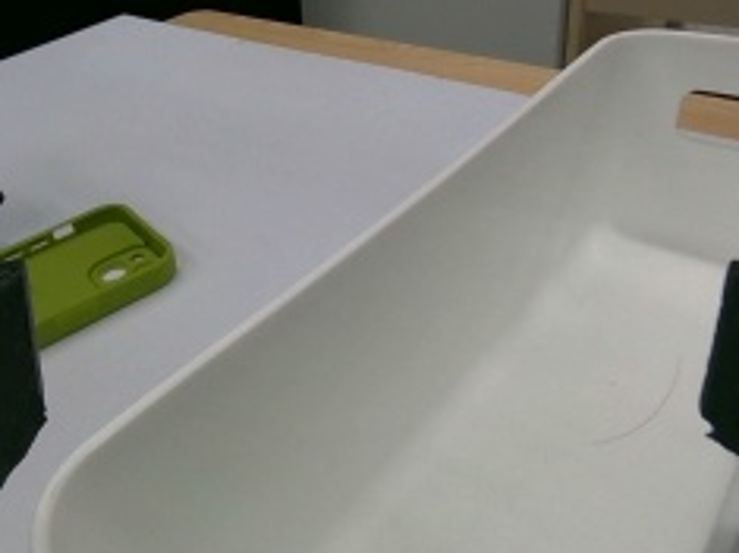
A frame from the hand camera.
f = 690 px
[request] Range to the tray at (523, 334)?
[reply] 10.8 in
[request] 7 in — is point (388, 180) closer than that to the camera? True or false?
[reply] False
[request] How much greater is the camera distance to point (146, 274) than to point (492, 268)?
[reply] 2.5 in
